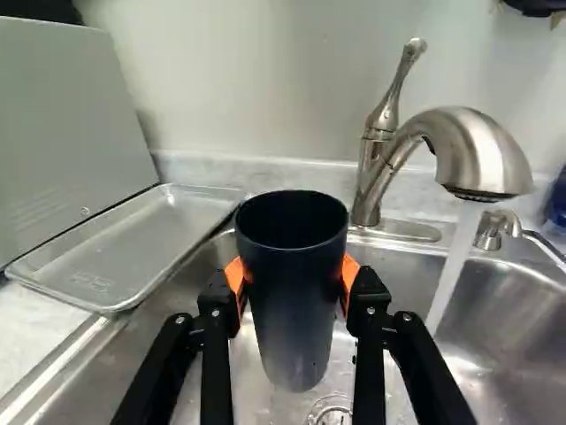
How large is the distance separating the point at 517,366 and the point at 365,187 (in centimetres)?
32.4

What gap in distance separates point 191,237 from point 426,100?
45.4 cm

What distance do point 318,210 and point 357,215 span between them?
0.666 feet

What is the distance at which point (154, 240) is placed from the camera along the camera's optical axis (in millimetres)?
342

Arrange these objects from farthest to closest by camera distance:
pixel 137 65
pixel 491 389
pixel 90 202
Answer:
pixel 137 65 → pixel 90 202 → pixel 491 389

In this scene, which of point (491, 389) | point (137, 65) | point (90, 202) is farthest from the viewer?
point (137, 65)

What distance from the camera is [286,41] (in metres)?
0.35

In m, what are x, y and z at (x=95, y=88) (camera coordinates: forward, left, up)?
(0.346, 0.330, 0.225)

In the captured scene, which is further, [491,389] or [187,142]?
[187,142]

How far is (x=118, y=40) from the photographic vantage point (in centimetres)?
41.1

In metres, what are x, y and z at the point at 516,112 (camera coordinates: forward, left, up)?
(0.323, -0.364, 0.175)

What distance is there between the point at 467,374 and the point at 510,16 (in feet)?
1.75

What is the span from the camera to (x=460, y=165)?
5.22 inches

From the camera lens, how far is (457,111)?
0.490ft

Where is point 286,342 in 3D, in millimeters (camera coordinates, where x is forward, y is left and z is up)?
(143, 2, -82)

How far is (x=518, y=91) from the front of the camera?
0.31 m

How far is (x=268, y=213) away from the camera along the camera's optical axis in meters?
0.17

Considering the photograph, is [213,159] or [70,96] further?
[213,159]

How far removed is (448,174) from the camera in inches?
5.38

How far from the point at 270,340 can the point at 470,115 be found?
0.21m

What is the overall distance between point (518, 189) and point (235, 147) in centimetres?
46.0

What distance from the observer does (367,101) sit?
0.37 m
